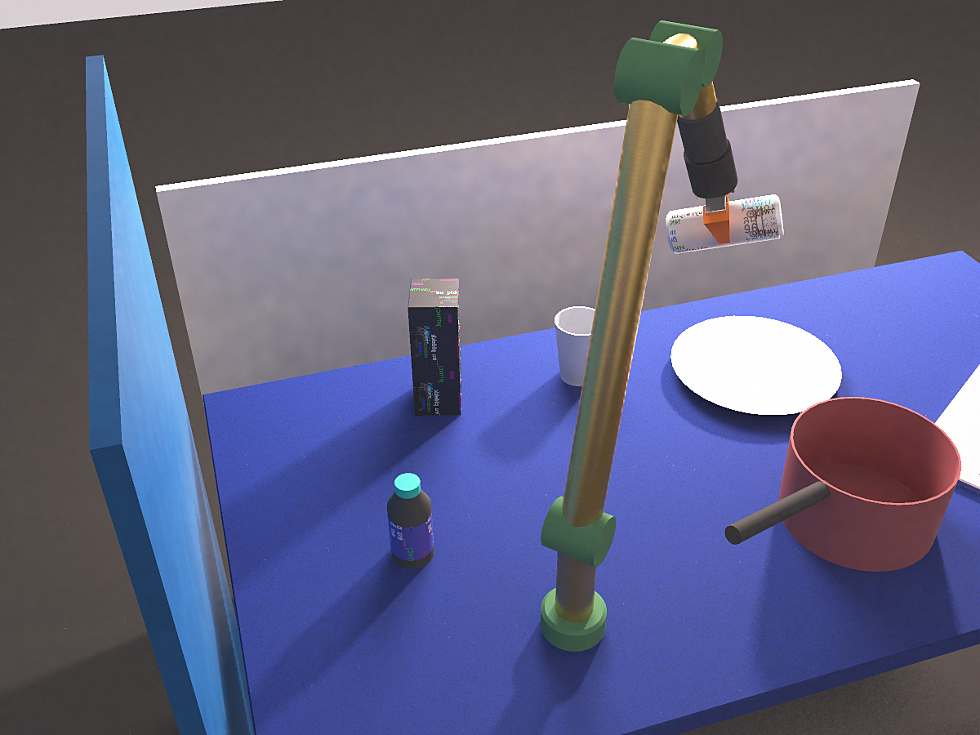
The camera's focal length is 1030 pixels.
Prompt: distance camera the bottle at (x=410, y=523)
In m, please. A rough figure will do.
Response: The image puts the bottle at (x=410, y=523) at a depth of 1.2 m.

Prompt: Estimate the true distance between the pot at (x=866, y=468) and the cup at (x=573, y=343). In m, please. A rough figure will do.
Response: The distance from the pot at (x=866, y=468) to the cup at (x=573, y=343) is 0.4 m.

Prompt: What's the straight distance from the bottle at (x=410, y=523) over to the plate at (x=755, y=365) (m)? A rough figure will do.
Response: A string stretched from the bottle at (x=410, y=523) to the plate at (x=755, y=365) would measure 0.7 m.

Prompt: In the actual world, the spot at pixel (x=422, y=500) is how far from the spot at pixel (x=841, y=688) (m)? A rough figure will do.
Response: As the crow flies, the spot at pixel (x=422, y=500) to the spot at pixel (x=841, y=688) is 1.1 m.

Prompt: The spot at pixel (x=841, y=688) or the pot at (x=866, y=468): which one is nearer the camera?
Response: Measured from the camera, the closer of the spot at pixel (x=841, y=688) and the pot at (x=866, y=468) is the pot at (x=866, y=468).

